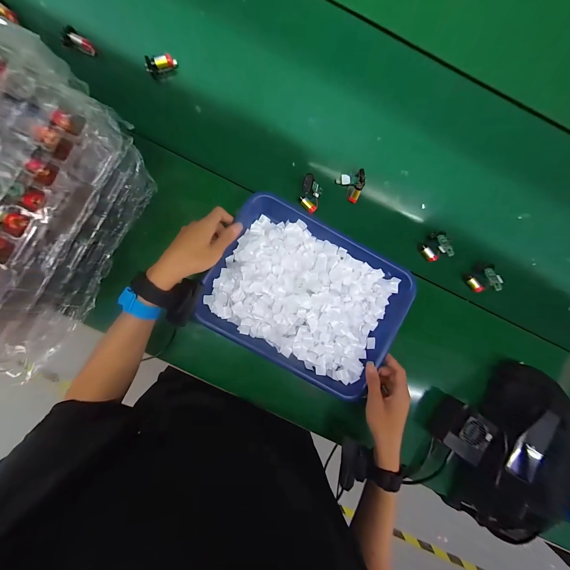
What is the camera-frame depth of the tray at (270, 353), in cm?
42.8
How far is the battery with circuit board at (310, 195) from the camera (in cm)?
43.3
